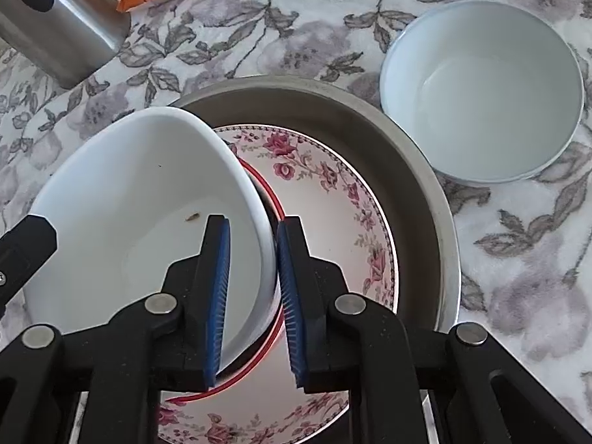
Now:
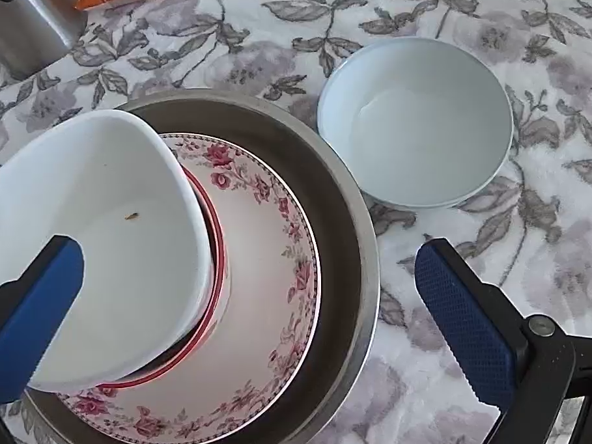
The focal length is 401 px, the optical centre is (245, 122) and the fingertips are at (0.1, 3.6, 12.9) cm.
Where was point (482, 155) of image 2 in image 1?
[552, 120]
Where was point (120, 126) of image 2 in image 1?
[170, 123]
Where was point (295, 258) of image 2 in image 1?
[369, 247]
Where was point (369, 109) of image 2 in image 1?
[433, 80]
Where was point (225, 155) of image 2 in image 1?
[287, 143]
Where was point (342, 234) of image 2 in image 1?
[416, 217]
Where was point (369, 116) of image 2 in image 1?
[433, 88]
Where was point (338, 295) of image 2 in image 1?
[414, 285]
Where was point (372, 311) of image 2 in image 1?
[453, 296]
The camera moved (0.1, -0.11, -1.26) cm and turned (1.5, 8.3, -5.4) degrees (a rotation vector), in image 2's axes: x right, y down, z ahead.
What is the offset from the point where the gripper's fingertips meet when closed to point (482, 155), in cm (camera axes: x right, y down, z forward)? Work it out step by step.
In image 1: (552, 120)
Lens distortion: too large to triangulate
Estimated depth: about 20.0 cm
Right of the camera: about 13.5 cm
Down from the camera: about 1.9 cm
Offset = (right, down, depth) - fingertips = (13.5, 1.9, 20.0) - (0.1, 3.6, 12.9) = (13.4, -1.7, 7.1) cm
Would the fingertips close on that exact spot? no
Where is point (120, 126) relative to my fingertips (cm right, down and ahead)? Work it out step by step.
In image 1: (170, 123)
Lens distortion: too large to triangulate
Estimated depth: about 16.0 cm
Right of the camera: about -5.2 cm
Down from the camera: about 0.2 cm
Offset = (right, down, depth) - fingertips = (-5.2, 0.2, 16.0) - (0.1, 3.6, 12.9) = (-5.3, -3.4, 3.1) cm
Would the fingertips close on that exact spot? no
